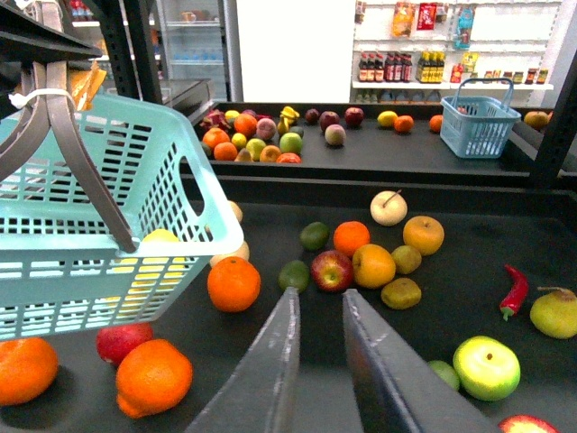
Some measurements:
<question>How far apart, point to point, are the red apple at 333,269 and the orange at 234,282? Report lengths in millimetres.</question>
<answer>181 mm.</answer>
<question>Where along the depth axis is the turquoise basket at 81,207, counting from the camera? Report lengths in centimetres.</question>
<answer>54.2 cm.</answer>
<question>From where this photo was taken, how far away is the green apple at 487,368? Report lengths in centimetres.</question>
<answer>47.9 cm.</answer>
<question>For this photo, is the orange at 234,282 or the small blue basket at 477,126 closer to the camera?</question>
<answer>The orange.</answer>
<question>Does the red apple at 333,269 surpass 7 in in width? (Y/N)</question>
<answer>N.</answer>
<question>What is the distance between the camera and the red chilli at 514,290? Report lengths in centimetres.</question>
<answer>65.7 cm.</answer>
